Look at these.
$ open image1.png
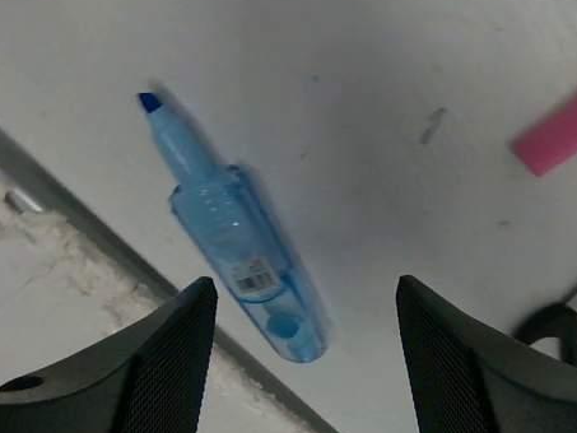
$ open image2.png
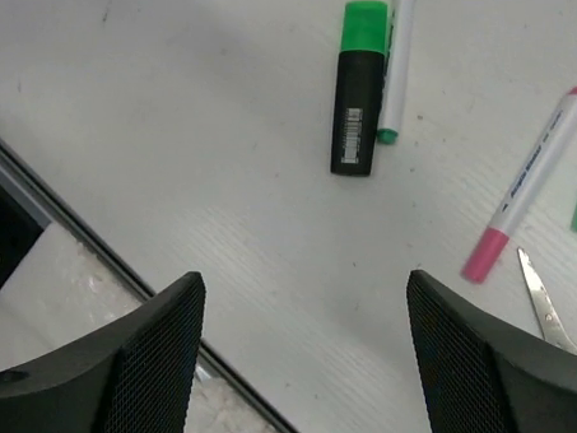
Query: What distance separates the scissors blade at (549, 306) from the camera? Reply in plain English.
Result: I'd say 26.3 centimeters.
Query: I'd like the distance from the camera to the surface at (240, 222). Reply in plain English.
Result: Roughly 31.3 centimeters from the viewpoint.
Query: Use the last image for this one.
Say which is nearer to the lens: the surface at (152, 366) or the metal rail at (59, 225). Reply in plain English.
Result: The surface at (152, 366) is closest.
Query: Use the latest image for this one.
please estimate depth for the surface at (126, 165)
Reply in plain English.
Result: The surface at (126, 165) sits about 33.8 centimeters away.
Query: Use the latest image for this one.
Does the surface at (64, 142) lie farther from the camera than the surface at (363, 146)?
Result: yes
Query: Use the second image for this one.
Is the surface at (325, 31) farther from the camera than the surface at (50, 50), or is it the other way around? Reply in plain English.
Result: The surface at (50, 50) is the more distant one.
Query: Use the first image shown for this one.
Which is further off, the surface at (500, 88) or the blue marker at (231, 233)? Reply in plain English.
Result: The blue marker at (231, 233) is farther.
